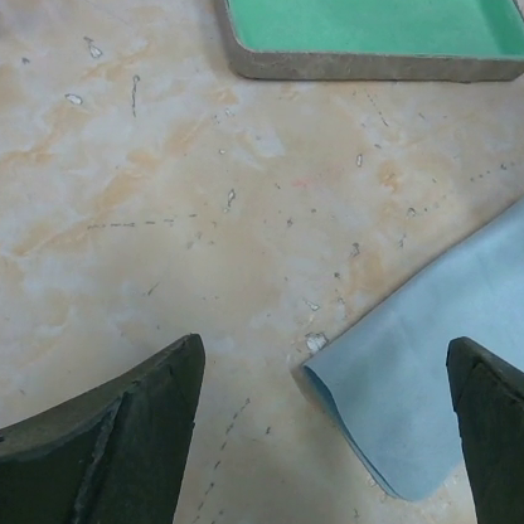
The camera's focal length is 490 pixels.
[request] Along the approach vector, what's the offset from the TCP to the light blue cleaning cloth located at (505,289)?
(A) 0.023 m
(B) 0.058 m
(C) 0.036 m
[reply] B
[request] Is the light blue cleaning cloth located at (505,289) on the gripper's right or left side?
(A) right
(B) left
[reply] A
